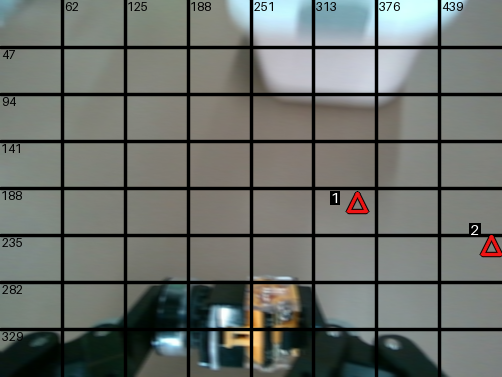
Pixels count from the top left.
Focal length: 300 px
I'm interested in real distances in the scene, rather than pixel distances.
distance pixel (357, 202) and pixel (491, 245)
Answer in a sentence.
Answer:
The segment joining pixel (357, 202) and pixel (491, 245) has a length of 14.3 centimeters.
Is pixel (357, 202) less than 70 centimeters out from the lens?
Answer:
yes
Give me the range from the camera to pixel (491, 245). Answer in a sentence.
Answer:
The distance from the camera to pixel (491, 245) is 32.0 centimeters.
